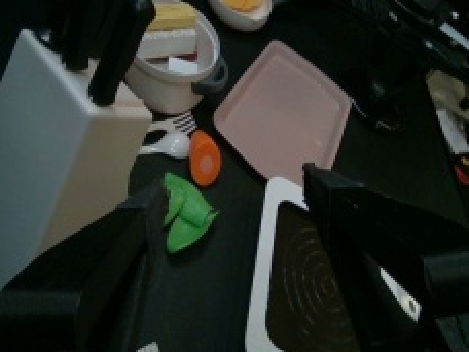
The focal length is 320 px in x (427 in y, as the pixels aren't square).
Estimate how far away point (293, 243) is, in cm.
34.1
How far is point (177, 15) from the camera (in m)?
0.431
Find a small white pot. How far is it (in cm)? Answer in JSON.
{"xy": [163, 91], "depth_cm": 39.7}
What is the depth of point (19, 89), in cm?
21.9
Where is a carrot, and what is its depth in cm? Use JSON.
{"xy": [204, 159], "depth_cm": 37.7}
